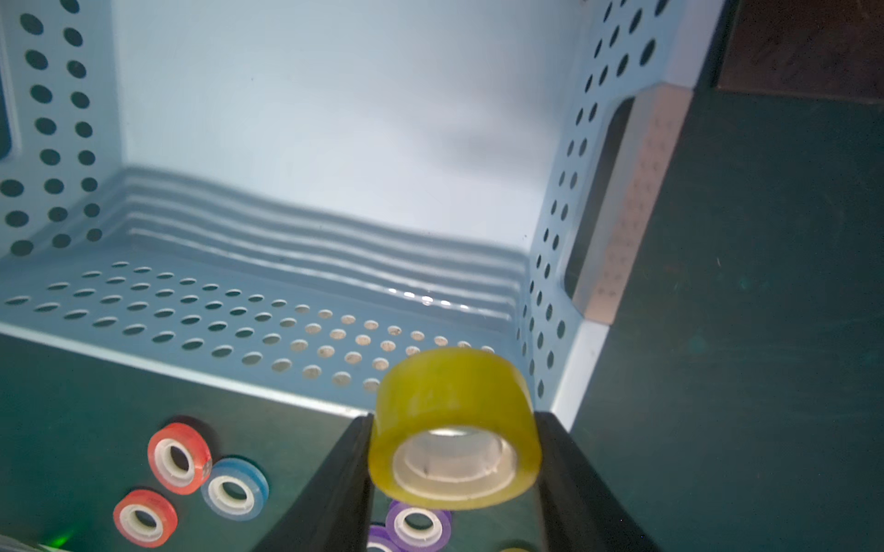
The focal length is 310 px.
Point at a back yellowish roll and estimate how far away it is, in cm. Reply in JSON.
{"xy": [456, 445], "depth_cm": 9.7}
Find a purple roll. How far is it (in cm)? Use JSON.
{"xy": [425, 535], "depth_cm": 26.1}
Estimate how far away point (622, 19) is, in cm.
13.2
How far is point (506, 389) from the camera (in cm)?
8.3
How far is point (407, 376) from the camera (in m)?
0.084
